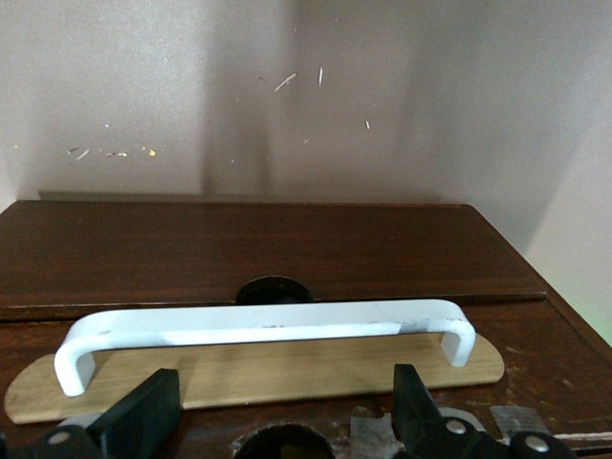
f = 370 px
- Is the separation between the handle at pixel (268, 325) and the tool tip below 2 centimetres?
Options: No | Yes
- No
